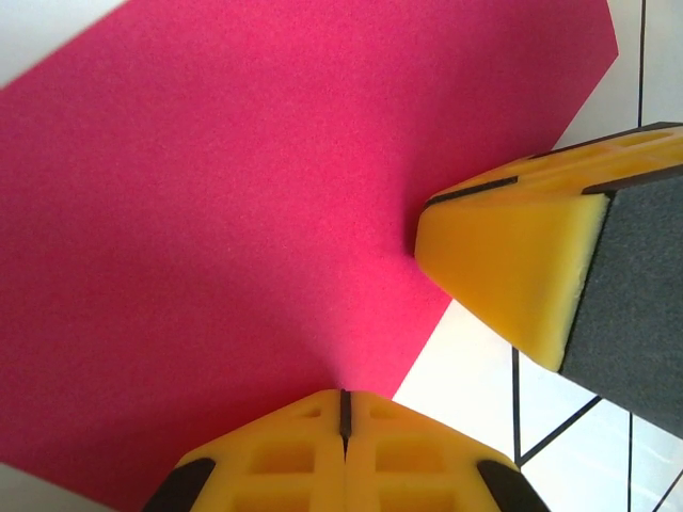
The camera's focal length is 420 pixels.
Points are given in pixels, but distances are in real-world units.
Between point column 217, row 436 and point column 18, row 298, the distance is 4 cm.
The estimated distance from point column 518, row 210 to point column 167, row 156 is 6 cm.
The camera depth at point column 26, row 282 is 6 cm.
Taking depth into account, point column 67, row 411 and point column 26, row 282 are 2 cm apart.
Point column 97, row 337 lies at roughly 7 cm from the camera.
The camera's distance to point column 67, row 411 comes out to 7 cm.
